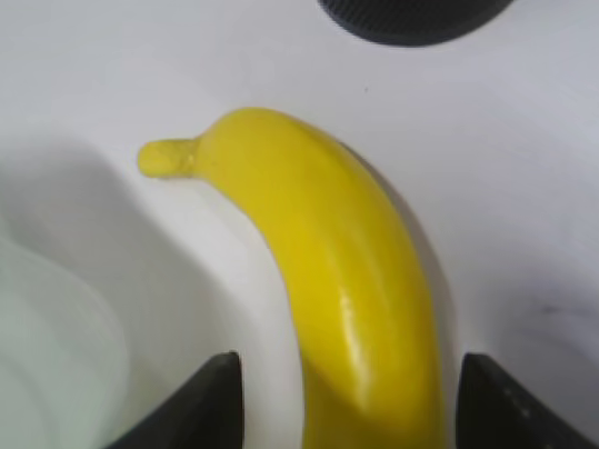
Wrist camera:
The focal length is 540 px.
Guess how far the banana located at (358, 310) is from the lens. Answer in inches.
Answer: About 5 inches.
Using the camera on the wrist, should the hand be nudged up or down to point right at the banana located at (358, 310)?
Answer: Looks like up.
